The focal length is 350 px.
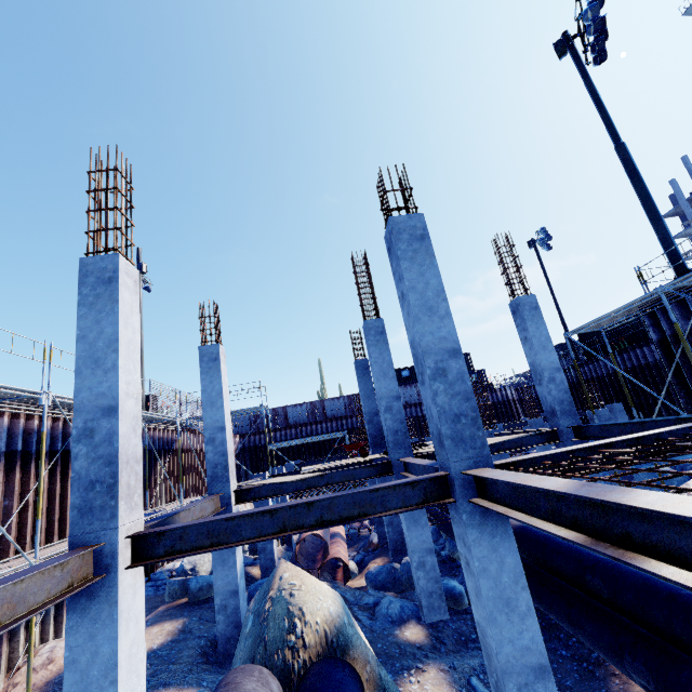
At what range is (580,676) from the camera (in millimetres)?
7031

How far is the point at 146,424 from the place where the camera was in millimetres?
16562

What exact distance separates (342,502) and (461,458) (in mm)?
1761

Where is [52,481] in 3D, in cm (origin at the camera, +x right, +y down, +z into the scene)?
(-919, 425, 1083)

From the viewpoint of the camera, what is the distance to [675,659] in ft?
14.4

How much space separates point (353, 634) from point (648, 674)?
391 cm

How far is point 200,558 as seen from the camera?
13039 millimetres

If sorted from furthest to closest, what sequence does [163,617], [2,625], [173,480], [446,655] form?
[173,480]
[163,617]
[446,655]
[2,625]

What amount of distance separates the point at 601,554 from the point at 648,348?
24.1 metres

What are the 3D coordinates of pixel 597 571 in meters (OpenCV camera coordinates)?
(4.18, 3.75, 5.76)

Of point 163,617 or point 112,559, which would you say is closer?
point 112,559

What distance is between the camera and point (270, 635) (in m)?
5.35

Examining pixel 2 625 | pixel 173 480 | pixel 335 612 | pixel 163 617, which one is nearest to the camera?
pixel 2 625

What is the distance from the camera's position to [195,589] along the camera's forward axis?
11672 millimetres

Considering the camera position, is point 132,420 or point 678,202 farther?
point 678,202

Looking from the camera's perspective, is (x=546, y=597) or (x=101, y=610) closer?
(x=101, y=610)

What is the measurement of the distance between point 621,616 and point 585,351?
26.7m

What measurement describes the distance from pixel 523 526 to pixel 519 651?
4853 mm

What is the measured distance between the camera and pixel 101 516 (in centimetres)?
444

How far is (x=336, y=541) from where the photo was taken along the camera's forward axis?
1567 cm

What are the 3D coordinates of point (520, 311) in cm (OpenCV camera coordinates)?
(556, -108, 1102)

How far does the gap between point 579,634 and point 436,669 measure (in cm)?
337

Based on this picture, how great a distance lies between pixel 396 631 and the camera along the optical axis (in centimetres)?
888
